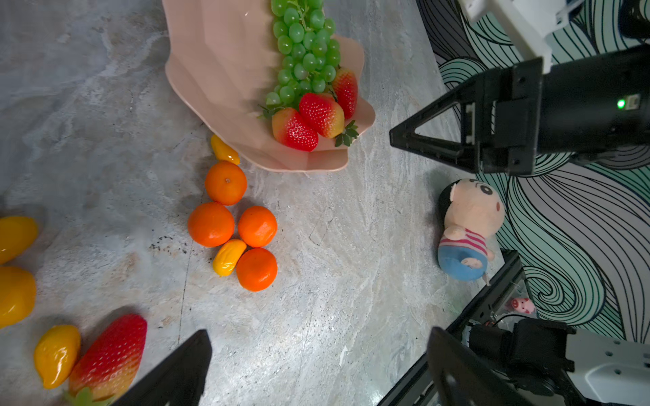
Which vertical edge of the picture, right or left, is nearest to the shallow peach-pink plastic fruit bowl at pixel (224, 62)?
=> left
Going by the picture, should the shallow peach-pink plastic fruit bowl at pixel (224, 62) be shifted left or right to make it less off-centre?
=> right
